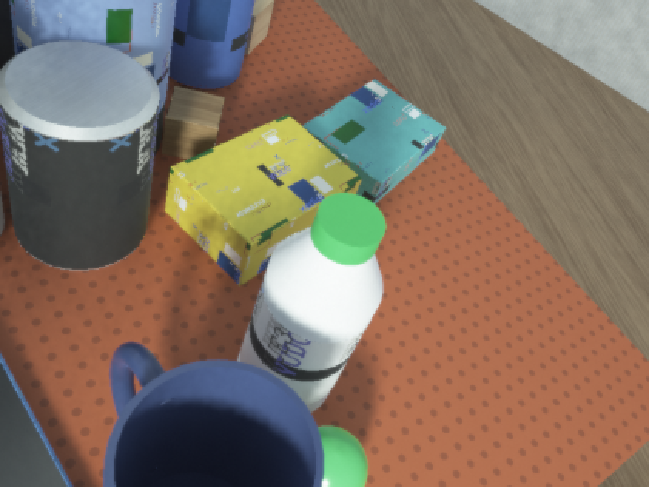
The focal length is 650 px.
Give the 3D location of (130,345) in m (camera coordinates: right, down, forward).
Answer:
(-0.076, 0.040, 0.265)

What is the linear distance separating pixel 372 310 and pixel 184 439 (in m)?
0.100

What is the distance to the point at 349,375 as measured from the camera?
386 mm

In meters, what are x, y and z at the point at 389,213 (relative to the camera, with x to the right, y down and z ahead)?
(0.049, -0.022, 0.479)

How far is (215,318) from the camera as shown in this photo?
38.8cm

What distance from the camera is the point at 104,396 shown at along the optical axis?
34.3cm

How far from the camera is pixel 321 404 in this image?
14.55 inches

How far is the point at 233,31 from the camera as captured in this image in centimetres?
47.4

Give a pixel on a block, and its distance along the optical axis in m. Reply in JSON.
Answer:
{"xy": [191, 122], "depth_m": 0.435}

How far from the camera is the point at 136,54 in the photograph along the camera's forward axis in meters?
0.368

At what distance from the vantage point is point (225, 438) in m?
0.295

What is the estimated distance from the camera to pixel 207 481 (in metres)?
0.326
